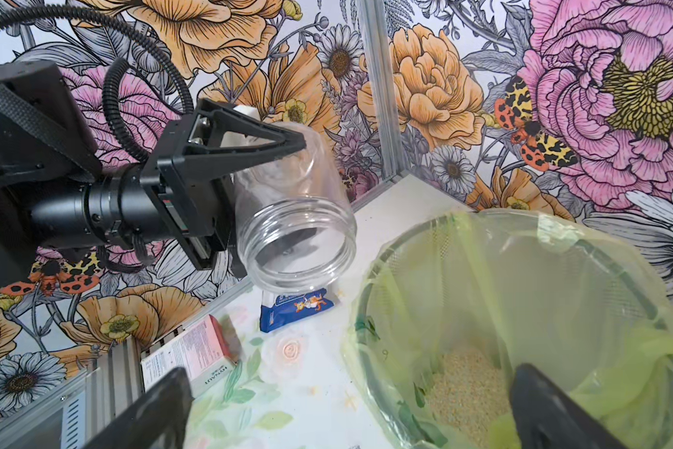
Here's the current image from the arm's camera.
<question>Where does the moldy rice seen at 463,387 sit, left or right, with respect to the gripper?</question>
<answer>right</answer>
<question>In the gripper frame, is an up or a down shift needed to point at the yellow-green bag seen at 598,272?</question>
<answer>Shift down.</answer>
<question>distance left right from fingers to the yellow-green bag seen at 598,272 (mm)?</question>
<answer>It comes to 213mm to the right.</answer>
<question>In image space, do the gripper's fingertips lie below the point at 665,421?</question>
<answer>No.</answer>
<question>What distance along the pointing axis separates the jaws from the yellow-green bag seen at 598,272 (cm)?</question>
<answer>16.2cm forward.</answer>
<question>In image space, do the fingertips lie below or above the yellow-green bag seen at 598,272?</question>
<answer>In the frame, the fingertips are below the yellow-green bag seen at 598,272.</answer>
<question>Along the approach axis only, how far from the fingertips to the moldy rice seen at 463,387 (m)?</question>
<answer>0.218m or so.</answer>
